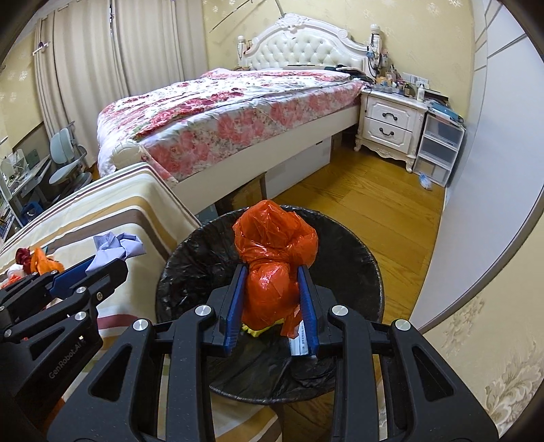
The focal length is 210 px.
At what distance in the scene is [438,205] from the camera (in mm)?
1105

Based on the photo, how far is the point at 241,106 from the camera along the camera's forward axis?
73.2cm

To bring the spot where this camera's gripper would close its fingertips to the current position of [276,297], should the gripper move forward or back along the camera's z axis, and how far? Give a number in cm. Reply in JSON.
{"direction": "back", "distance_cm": 2.7}

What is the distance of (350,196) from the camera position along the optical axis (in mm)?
1223

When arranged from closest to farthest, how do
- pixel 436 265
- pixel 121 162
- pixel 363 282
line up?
pixel 363 282 → pixel 121 162 → pixel 436 265

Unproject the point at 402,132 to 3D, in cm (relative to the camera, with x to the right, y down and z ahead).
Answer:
(97.6, -65.6, 126.0)

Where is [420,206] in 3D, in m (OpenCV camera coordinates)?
(0.955, -0.087, 1.116)

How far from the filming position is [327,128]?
1.23 meters

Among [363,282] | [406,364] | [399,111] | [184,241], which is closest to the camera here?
[406,364]

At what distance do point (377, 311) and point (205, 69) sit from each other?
348.3 centimetres

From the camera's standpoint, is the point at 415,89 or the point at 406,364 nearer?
the point at 406,364

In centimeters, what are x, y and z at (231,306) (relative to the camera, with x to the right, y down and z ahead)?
(-1.8, 3.7, 8.3)

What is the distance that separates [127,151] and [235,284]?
1.856ft

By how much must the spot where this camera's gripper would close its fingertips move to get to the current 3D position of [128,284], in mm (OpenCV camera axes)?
(-140, 26, 30)

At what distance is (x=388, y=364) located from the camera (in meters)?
0.06

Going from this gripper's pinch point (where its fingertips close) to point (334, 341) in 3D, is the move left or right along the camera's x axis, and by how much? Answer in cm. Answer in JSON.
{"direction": "right", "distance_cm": 2.1}

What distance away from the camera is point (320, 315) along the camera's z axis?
76 mm

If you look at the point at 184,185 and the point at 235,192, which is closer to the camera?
the point at 184,185

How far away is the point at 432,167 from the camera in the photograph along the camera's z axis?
1250mm

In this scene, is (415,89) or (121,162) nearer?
(121,162)

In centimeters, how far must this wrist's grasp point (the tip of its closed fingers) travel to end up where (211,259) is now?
19.3

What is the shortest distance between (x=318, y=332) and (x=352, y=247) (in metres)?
0.22

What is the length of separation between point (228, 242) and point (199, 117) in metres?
0.54

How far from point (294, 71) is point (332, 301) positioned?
1752mm

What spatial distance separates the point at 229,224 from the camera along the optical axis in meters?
0.32

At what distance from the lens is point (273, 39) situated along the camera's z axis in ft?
5.82

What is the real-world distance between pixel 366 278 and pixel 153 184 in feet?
1.15
